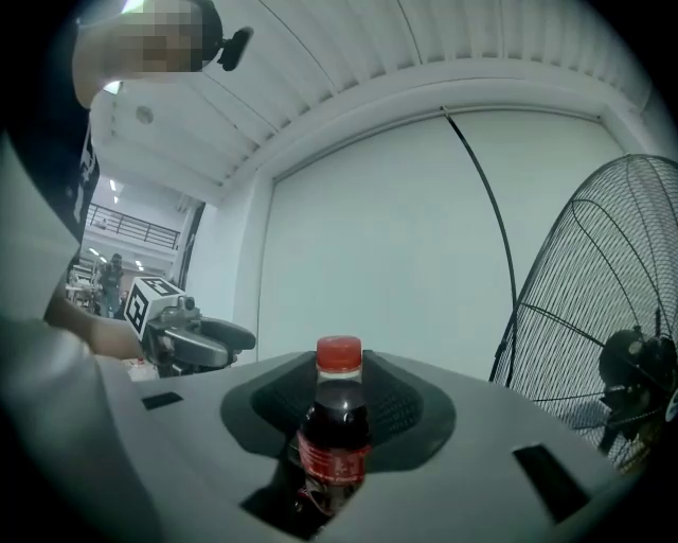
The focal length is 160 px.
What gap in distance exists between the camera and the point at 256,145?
1395mm

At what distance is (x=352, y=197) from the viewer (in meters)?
0.974

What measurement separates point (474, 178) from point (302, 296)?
121.9 centimetres

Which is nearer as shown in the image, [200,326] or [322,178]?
[200,326]

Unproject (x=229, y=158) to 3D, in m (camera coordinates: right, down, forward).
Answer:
(-1.352, -1.376, 1.472)

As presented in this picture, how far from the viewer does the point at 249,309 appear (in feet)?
3.904

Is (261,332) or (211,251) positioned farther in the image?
(211,251)

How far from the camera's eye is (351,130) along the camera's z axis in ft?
3.331

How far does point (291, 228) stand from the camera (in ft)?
3.958

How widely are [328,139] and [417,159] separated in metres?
0.759

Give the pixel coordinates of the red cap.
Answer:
(340, 353)

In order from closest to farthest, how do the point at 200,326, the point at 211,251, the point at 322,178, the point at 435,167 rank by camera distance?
the point at 200,326 → the point at 435,167 → the point at 322,178 → the point at 211,251

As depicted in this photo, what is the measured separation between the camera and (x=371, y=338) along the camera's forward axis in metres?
0.756

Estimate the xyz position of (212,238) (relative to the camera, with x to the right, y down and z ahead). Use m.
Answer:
(-1.673, -0.438, 1.742)

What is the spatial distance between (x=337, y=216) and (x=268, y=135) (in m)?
1.282

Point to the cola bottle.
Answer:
[335, 437]

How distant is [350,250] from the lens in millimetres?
908

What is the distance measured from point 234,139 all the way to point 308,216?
1.338m

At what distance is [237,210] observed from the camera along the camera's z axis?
1.427 m
